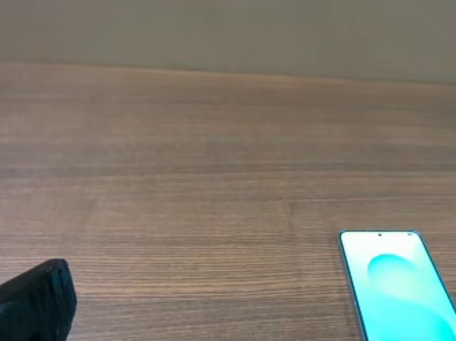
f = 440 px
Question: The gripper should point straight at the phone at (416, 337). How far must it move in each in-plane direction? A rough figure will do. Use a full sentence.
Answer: To line the gripper up with the phone, it should move 8 centimetres right and 18 centimetres down.

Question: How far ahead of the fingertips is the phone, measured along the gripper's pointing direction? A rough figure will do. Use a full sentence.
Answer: The forward distance from the fingertips along the approach axis to the phone is 12 centimetres.

